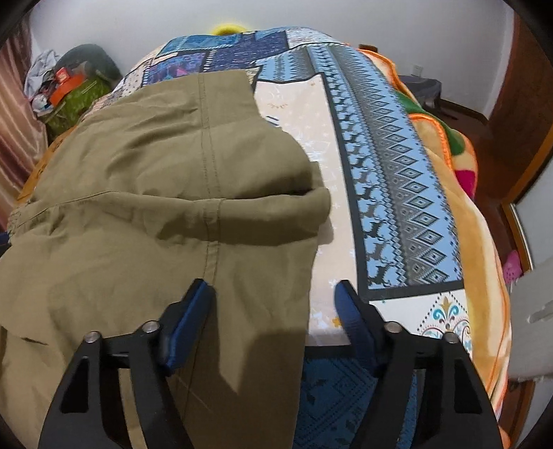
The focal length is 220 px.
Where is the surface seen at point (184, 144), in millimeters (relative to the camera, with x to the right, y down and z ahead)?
(-73, -64, 154)

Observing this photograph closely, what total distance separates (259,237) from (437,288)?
12.7cm

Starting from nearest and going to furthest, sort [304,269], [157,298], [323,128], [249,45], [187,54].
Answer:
[157,298]
[304,269]
[323,128]
[249,45]
[187,54]

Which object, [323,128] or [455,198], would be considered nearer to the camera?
[455,198]

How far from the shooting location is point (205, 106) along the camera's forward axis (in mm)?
200

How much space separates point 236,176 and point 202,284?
6.7 centimetres

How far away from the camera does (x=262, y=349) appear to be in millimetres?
97

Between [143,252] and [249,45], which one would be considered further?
[249,45]

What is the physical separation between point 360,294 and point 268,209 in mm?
75

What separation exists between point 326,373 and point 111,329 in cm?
12.2

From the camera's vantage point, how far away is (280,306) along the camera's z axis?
0.366 ft

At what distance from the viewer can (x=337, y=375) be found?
0.302 feet

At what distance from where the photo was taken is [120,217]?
0.403ft

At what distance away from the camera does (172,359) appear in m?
0.059

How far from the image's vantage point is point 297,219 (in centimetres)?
12.3

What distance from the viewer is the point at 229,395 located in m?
0.081

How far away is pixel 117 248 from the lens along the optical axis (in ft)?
0.379

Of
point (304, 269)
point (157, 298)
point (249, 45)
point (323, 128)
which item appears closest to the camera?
point (157, 298)

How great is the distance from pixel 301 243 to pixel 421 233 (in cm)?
9.2

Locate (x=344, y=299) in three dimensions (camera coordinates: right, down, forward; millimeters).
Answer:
(34, 37, 100)

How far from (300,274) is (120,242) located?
0.120m

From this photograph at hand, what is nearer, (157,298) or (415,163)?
(157,298)

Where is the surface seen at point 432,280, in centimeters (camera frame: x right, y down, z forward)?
(10.8, 3.7, 11.8)
